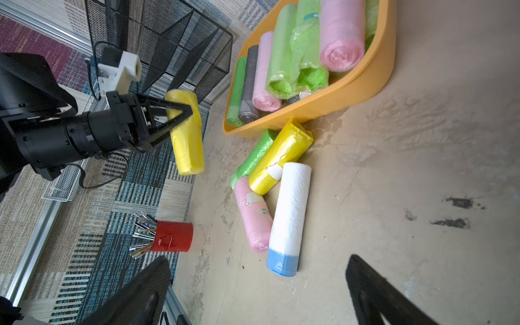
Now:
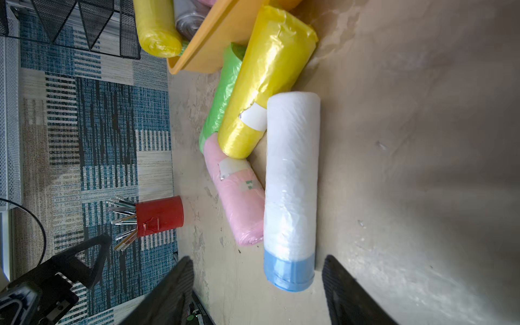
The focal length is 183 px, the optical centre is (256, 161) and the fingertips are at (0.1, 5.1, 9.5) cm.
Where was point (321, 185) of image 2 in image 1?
[307, 216]
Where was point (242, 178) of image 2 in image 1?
[260, 206]
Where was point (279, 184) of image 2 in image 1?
[284, 208]
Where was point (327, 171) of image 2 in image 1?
[310, 208]
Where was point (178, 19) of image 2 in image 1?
[241, 113]
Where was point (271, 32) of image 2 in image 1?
[291, 134]
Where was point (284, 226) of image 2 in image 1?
[283, 233]
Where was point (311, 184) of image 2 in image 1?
[301, 212]
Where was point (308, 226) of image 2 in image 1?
[297, 235]
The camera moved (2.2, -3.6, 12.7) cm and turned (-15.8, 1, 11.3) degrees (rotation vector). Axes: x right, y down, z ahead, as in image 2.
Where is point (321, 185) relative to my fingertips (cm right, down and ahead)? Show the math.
Match in image 1: (307, 216)
Lens distortion: small, but non-square pixels can throw off triangulation
Depth by eye: about 15.8 cm
Right of the camera: about 5.6 cm
Down from the camera: about 1.9 cm
From the fingertips = (right, down, depth) - fingertips = (5.6, 1.9, 15.8) - (0.1, 5.1, 9.5) = (5.5, -3.2, 6.3) cm
Is that point where the fingertips would close? no
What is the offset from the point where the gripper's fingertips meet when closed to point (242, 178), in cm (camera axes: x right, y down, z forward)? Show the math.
Match in image 1: (260, 206)
Lens distortion: small, but non-square pixels can throw off triangulation
Depth by eye: about 20.2 cm
Right of the camera = (x - centre x) * depth / focal length = (242 - 256) * 20.2 / 183 = -1.5 cm
Down from the camera = (y - centre y) * depth / focal length = (178 - 161) * 20.2 / 183 = 1.9 cm
From the fingertips = (right, down, depth) - fingertips = (-1.5, 1.9, 20.2) - (0.1, 5.1, 9.5) = (-1.6, -3.2, 10.7) cm
Is that point where the fingertips would close? no
